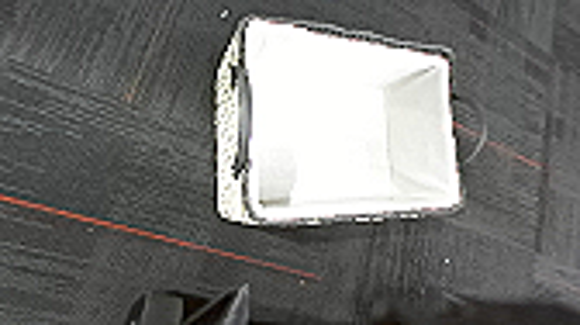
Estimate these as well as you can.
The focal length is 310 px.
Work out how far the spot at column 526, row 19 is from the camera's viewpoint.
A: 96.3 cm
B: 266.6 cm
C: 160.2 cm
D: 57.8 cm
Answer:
A
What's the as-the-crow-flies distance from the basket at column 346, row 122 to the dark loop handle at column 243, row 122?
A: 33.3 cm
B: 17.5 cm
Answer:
A
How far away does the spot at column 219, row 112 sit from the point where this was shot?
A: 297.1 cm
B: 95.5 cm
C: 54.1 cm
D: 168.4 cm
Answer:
C
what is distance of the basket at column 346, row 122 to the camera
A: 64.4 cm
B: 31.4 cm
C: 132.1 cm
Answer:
A
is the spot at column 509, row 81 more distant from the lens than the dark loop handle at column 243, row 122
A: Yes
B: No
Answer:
A
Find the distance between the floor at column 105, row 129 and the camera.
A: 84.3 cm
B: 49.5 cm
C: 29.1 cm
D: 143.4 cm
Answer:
B
